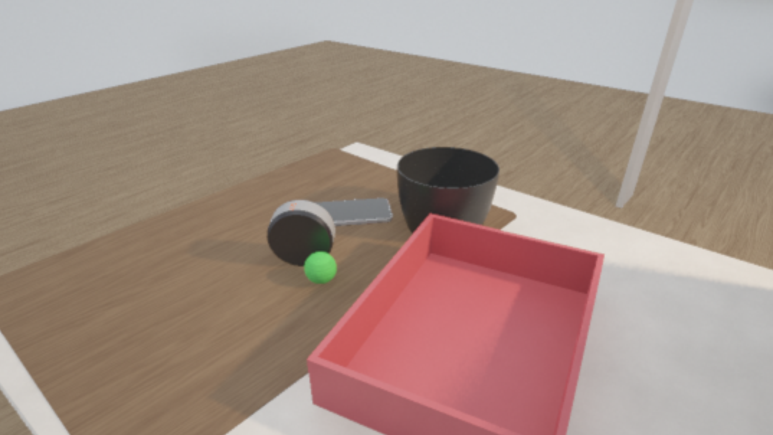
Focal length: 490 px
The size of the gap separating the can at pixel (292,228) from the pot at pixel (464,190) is 4.2 inches.
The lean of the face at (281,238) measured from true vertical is 0°.
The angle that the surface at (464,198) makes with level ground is 88°.
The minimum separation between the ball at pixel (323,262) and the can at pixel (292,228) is 0.3 inches.
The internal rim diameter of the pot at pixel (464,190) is 5.5 inches.
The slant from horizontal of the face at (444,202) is 86°.
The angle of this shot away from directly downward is 60°.
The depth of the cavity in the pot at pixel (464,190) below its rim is 3.4 inches.
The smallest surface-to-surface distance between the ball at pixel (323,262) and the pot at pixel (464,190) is 5.3 inches.
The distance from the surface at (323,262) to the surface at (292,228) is 2.4 inches.
